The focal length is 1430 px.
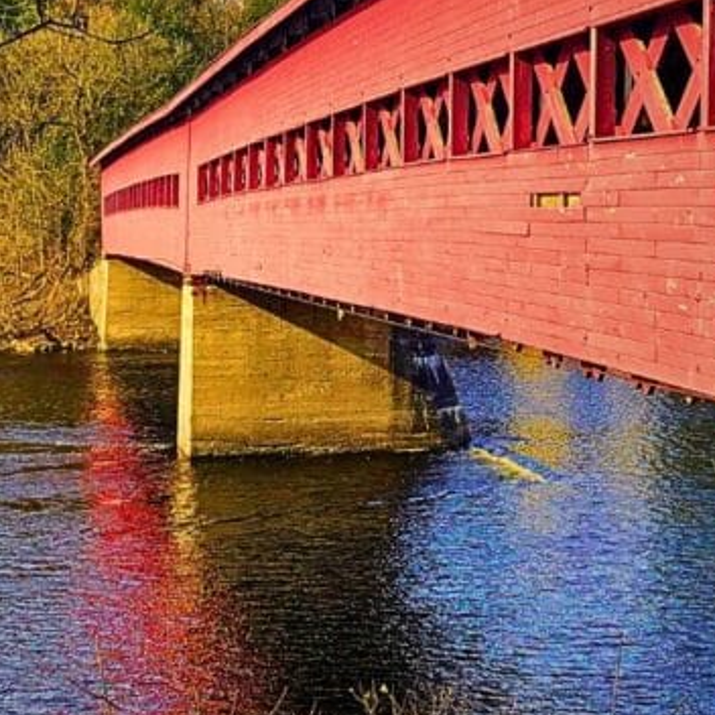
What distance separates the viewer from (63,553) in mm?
14365

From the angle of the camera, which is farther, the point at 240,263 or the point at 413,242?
the point at 240,263

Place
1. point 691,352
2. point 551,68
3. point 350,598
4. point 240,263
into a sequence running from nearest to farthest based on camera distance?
point 691,352
point 551,68
point 350,598
point 240,263

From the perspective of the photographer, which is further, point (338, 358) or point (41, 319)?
point (41, 319)

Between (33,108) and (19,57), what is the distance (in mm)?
1558

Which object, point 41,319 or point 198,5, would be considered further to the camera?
point 198,5

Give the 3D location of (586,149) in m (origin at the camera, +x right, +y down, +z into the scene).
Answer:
(1.18, -1.09, 7.55)

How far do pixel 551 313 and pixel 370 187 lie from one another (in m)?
3.69

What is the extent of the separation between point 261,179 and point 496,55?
8.43 m

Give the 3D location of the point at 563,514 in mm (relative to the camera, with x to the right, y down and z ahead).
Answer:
(2198, 1679, 16002)

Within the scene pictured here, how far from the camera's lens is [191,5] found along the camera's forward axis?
51204 mm

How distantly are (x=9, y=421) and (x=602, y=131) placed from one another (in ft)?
55.1

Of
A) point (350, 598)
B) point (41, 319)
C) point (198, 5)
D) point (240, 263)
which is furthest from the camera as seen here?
point (198, 5)

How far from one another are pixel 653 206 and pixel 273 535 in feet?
30.3

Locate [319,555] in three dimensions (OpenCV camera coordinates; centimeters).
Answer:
(-39, 197, 1457)

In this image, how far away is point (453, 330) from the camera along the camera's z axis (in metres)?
10.1

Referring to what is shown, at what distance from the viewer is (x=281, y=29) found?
15.2 meters

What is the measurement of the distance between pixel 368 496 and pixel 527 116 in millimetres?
9107

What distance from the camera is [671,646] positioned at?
37.8ft

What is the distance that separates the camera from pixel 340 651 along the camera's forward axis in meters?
11.7

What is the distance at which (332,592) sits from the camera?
524 inches

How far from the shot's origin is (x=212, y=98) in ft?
67.5

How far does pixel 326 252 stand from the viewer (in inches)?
508
